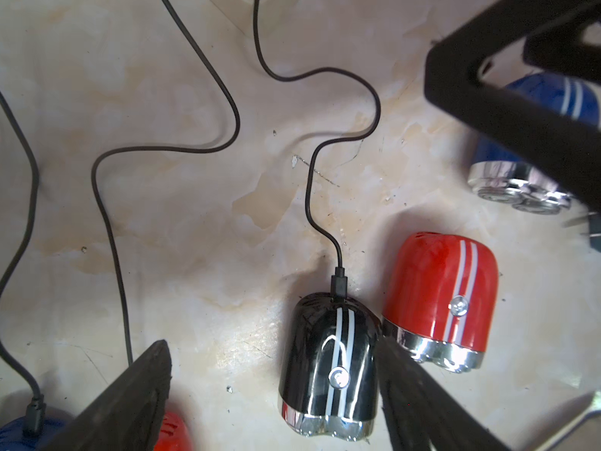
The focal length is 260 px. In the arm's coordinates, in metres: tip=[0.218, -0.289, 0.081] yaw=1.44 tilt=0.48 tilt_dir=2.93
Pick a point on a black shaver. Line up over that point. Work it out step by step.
Black shaver: at (331, 365)
Going straight down, the gripper lands at: (264, 298)
Offset right in the picture ≈ 0.033 m
Offset up in the picture ≈ -0.024 m
Picture right, in the arm's axes = (cos(yaw), sin(yaw)) = (cos(1.44), sin(1.44)) = (0.130, 0.991)
Picture up, in the arm's axes = (-sin(yaw), cos(yaw)) = (-0.991, 0.130)
Move = offset right · picture right + offset up · picture up = 0.033 · (0.130, 0.991) + (-0.024) · (-0.991, 0.130) = (0.028, 0.030) m
Target = tip + move = (0.218, -0.289) + (0.028, 0.030) = (0.246, -0.259) m
Length of the move = √(0.028² + 0.030²) = 0.041 m
Lined up already (within 0.02 m)? 0.041 ≥ 0.02, so no
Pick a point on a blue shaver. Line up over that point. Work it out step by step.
Blue shaver: at (544, 91)
Going straight down, the gripper lands at: (264, 298)
Offset right in the picture ≈ 0.154 m
Offset up in the picture ≈ 0.114 m
Picture right, in the arm's axes = (cos(yaw), sin(yaw)) = (cos(1.44), sin(1.44)) = (0.130, 0.991)
Picture up, in the arm's axes = (-sin(yaw), cos(yaw)) = (-0.991, 0.130)
Move = offset right · picture right + offset up · picture up = 0.154 · (0.130, 0.991) + 0.114 · (-0.991, 0.130) = (-0.093, 0.167) m
Target = tip + move = (0.218, -0.289) + (-0.093, 0.167) = (0.125, -0.122) m
Length of the move = √((-0.093)² + 0.167²) = 0.191 m
Lined up already (within 0.02 m)? 0.191 ≥ 0.02, so no
